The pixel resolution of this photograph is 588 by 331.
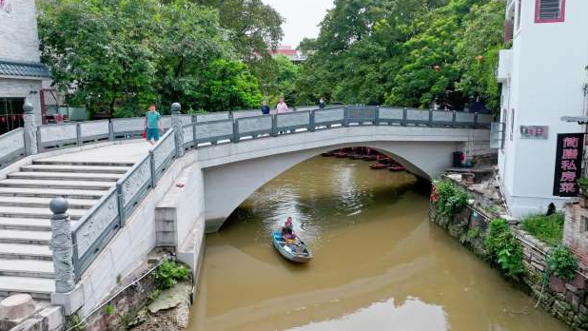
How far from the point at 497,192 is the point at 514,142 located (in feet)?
9.95

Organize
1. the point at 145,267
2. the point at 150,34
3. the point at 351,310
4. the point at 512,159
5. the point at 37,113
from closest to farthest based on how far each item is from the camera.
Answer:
the point at 145,267
the point at 351,310
the point at 512,159
the point at 37,113
the point at 150,34

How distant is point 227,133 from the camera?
14755 millimetres

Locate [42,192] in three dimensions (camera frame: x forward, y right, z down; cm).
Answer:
(1049, -562, 61)

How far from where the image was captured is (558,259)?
32.1 feet

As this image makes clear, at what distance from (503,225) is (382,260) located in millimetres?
3791

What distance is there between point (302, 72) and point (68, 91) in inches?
675

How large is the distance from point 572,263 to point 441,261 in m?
4.75

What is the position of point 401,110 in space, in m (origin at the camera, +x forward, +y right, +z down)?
(19.35, 4.55, -2.30)

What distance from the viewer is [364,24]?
28511mm

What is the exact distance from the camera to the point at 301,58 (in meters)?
72.5

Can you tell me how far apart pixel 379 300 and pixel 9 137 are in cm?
1003

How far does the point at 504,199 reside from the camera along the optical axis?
14.3 meters

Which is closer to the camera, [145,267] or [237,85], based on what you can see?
[145,267]

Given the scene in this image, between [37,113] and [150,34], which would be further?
[150,34]

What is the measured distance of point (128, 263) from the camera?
8.99 meters

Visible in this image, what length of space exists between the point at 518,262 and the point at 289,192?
508 inches

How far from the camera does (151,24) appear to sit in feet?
63.4

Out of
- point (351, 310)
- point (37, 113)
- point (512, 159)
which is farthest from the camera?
point (37, 113)

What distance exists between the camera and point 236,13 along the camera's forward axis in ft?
102

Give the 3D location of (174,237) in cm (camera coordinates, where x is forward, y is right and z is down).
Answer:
(1033, -264, 159)

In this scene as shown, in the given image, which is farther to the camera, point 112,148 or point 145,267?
point 112,148

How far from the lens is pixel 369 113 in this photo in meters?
18.5
